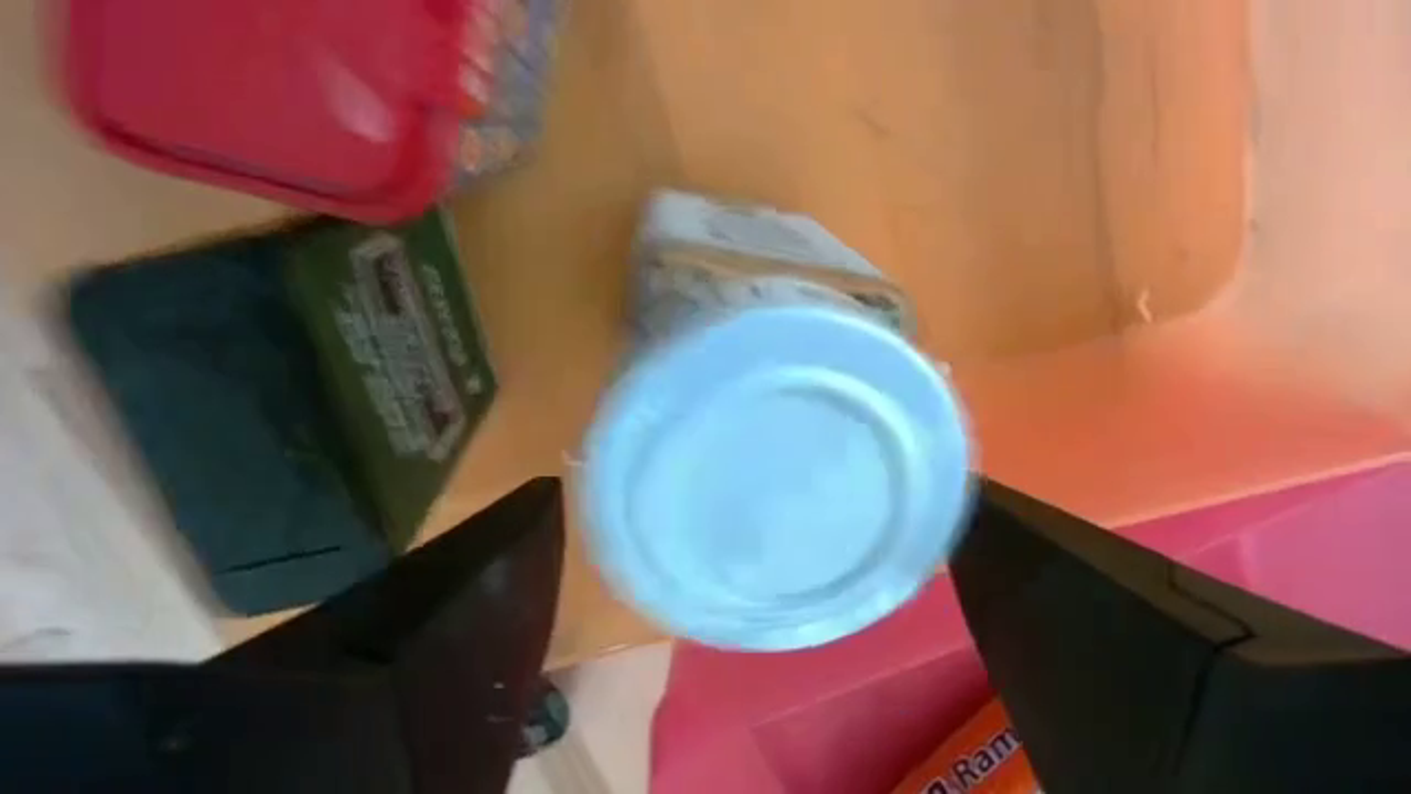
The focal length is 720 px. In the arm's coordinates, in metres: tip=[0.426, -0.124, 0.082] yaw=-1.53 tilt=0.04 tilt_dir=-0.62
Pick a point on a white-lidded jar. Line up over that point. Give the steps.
White-lidded jar: at (777, 481)
Going straight down, the gripper lands at: (772, 514)
Gap right in the image: about -0.002 m
Gap up in the image: about 0.015 m
Image right, in the arm's axes = (cos(yaw), sin(yaw)) = (cos(-1.53), sin(-1.53)) = (0.041, -0.999)
Image up, in the arm's axes = (-sin(yaw), cos(yaw)) = (0.999, 0.041)
Move = gap right * image right + gap up * image up = -0.002 * (0.041, -0.999) + 0.015 * (0.999, 0.041) = (0.015, 0.003) m
New position = tip + move = (0.426, -0.124) + (0.015, 0.003) = (0.441, -0.121) m
Distance to move = sqrt(0.015^2 + 0.003^2) = 0.015 m
Lined up already (within 0.02 m)? 0.015 < 0.02, so yes
